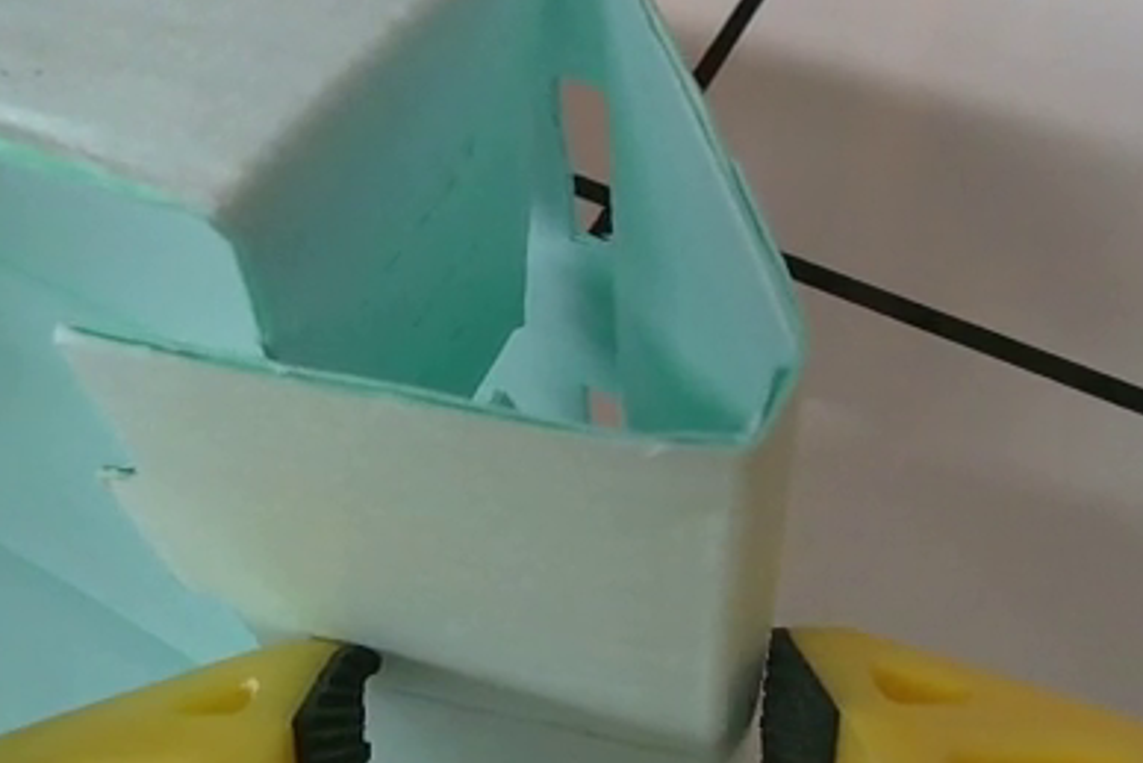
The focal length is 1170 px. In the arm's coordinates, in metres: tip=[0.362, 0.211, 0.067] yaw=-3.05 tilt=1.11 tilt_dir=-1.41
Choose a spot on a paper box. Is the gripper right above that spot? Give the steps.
Paper box: at (89, 154)
Spot straight below the gripper: (564, 698)
Offset right in the image ≈ -0.020 m
Offset up in the image ≈ 0.019 m
Image right, in the arm's axes = (cos(yaw), sin(yaw)) = (cos(-3.05), sin(-3.05)) = (-0.996, -0.091)
Image up, in the arm's axes = (-sin(yaw), cos(yaw)) = (0.091, -0.996)
Move = offset right × image right + offset up × image up = -0.020 × (-0.996, -0.091) + 0.019 × (0.091, -0.996) = (0.022, -0.017) m
Goal = tip + move = (0.362, 0.211) + (0.022, -0.017) = (0.384, 0.194) m
Length of the move = √(0.022² + (-0.017)²) = 0.028 m
Lined up (within 0.02 m)? 0.028 ≥ 0.02, so no
